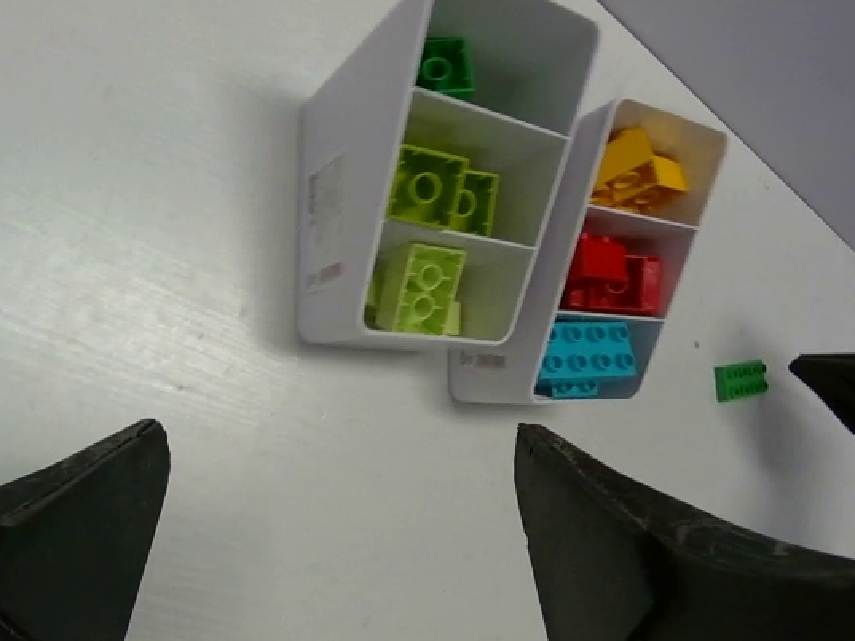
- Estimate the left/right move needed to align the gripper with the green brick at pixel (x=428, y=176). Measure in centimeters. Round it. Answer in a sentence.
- Taken left-right from the claw, the green brick at pixel (x=428, y=176) is located 3 centimeters to the right.
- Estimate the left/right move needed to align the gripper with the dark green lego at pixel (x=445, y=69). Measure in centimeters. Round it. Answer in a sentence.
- Taken left-right from the claw, the dark green lego at pixel (x=445, y=69) is located 4 centimeters to the right.
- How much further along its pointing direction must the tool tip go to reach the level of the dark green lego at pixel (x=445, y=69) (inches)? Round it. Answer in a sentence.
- Along the gripper's pointing direction, the dark green lego at pixel (x=445, y=69) lies ahead of the fingertips by 8 inches.
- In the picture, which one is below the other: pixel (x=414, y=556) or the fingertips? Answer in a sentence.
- Pixel (x=414, y=556) appears below the fingertips in the picture.
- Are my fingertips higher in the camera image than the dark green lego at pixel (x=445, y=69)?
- No.
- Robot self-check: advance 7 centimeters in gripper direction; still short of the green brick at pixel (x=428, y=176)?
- Yes.
